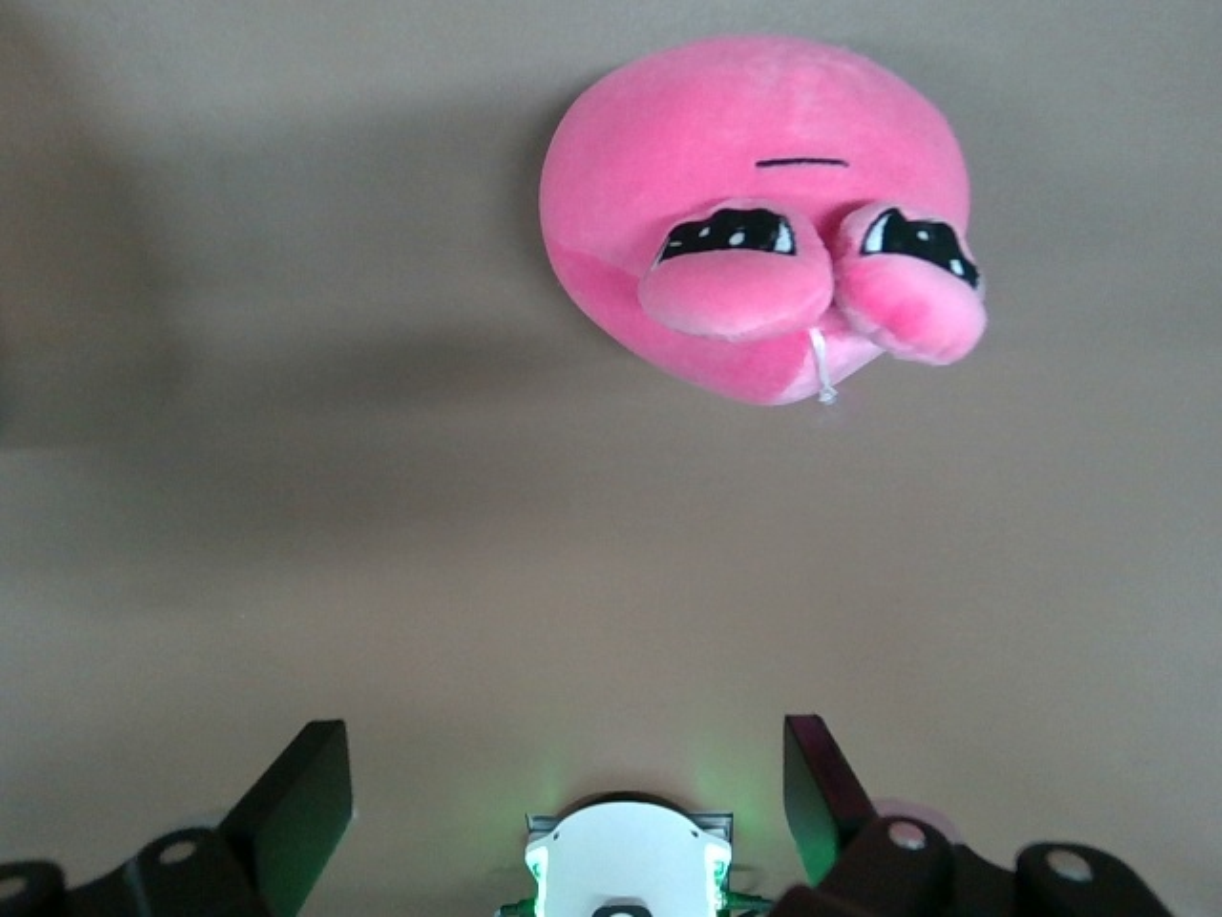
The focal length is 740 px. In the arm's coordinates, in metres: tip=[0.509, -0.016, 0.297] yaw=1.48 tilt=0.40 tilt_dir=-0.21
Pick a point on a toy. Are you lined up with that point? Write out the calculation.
Toy: at (764, 211)
Going straight down, the gripper lands at: (616, 309)
Offset right in the picture ≈ 0.057 m
Offset up in the picture ≈ 0.083 m
Picture right, in the arm's axes = (cos(yaw), sin(yaw)) = (cos(1.48), sin(1.48)) = (0.091, 0.996)
Picture up, in the arm's axes = (-sin(yaw), cos(yaw)) = (-0.996, 0.091)
Move = offset right × picture right + offset up × picture up = 0.057 × (0.091, 0.996) + 0.083 × (-0.996, 0.091) = (-0.077, 0.064) m
Target = tip + move = (0.509, -0.016) + (-0.077, 0.064) = (0.432, 0.048) m
Distance to move = √((-0.077)² + 0.064²) = 0.100 m
Lined up (within 0.02 m)? 0.100 ≥ 0.02, so no
